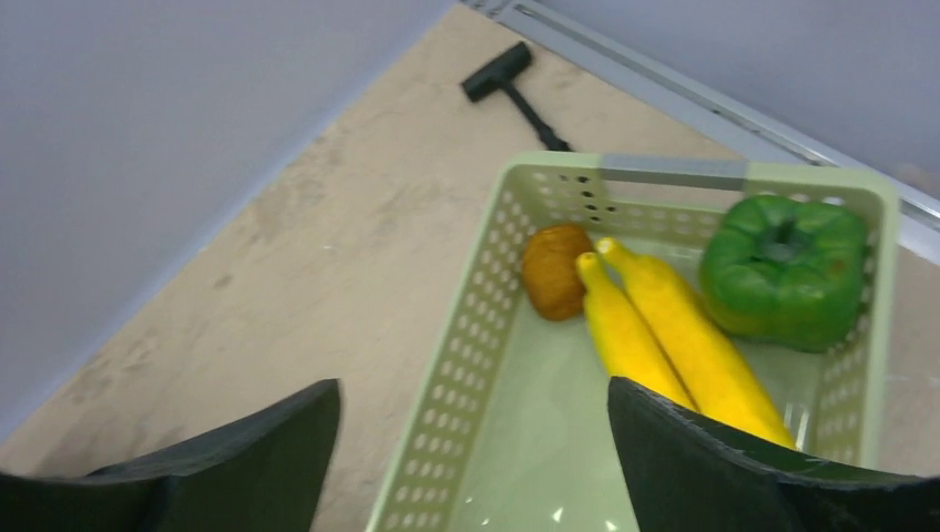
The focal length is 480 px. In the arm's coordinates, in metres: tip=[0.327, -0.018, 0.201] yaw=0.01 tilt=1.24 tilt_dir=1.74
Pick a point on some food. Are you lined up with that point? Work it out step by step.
Food: at (634, 360)
Going straight down, the gripper lands at: (599, 453)
Offset right in the picture ≈ 0.033 m
Offset up in the picture ≈ 0.046 m
Picture right, in the arm's axes = (cos(yaw), sin(yaw)) = (cos(0.01), sin(0.01)) = (1.000, 0.010)
Picture up, in the arm's axes = (-sin(yaw), cos(yaw)) = (-0.010, 1.000)
Move = offset right × picture right + offset up × picture up = 0.033 × (1.000, 0.010) + 0.046 × (-0.010, 1.000) = (0.033, 0.046) m
New position = tip + move = (0.327, -0.018) + (0.033, 0.046) = (0.360, 0.028) m
Length of the move = √(0.033² + 0.046²) = 0.057 m
Lined up (within 0.02 m)? 0.057 ≥ 0.02, so no
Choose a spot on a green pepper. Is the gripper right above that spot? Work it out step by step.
Green pepper: at (782, 270)
Going straight down, the gripper lands at: (599, 453)
Offset right in the picture ≈ 0.110 m
Offset up in the picture ≈ 0.065 m
Picture right, in the arm's axes = (cos(yaw), sin(yaw)) = (cos(0.01), sin(0.01)) = (1.000, 0.010)
Picture up, in the arm's axes = (-sin(yaw), cos(yaw)) = (-0.010, 1.000)
Move = offset right × picture right + offset up × picture up = 0.110 × (1.000, 0.010) + 0.065 × (-0.010, 1.000) = (0.109, 0.066) m
New position = tip + move = (0.327, -0.018) + (0.109, 0.066) = (0.436, 0.048) m
Length of the move = √(0.109² + 0.066²) = 0.127 m
Lined up (within 0.02 m)? 0.127 ≥ 0.02, so no
